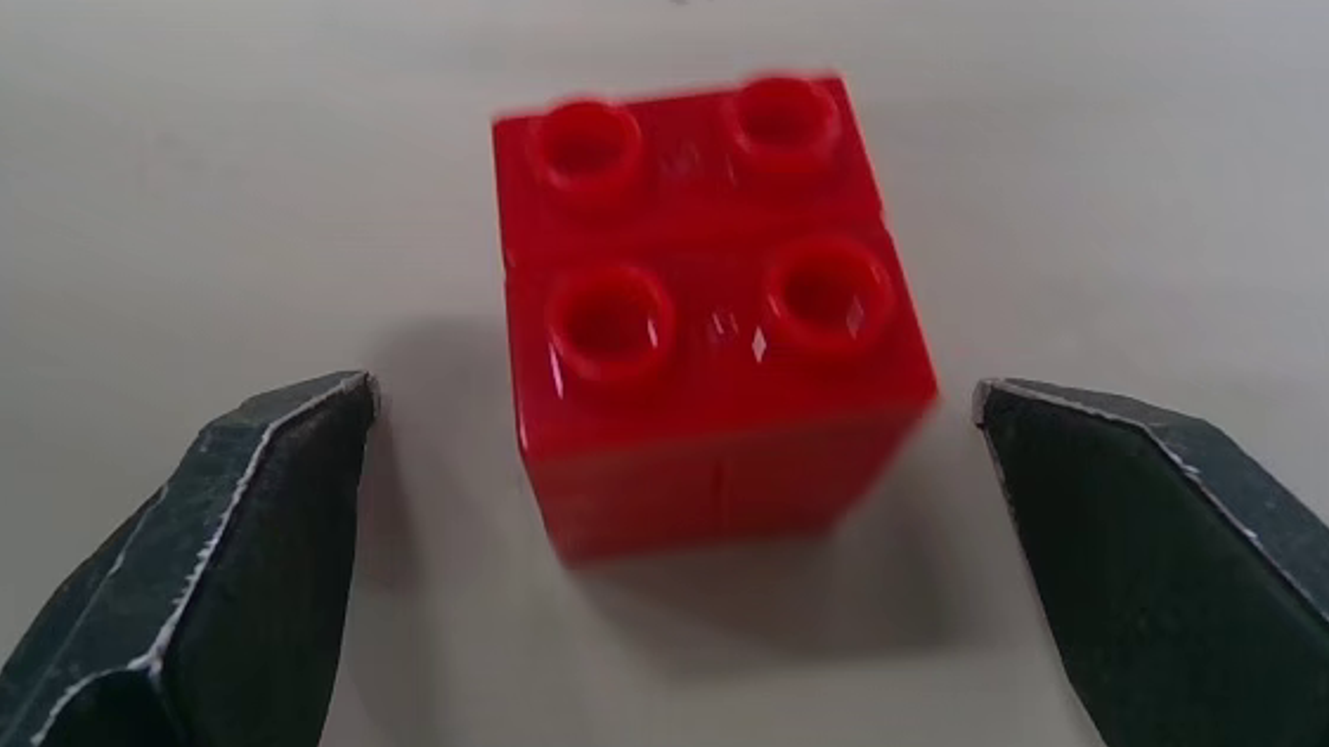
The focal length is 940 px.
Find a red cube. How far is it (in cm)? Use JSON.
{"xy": [722, 362], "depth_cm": 7.8}
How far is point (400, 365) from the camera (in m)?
0.106
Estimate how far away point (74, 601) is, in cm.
6.0
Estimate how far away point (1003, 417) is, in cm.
9.2
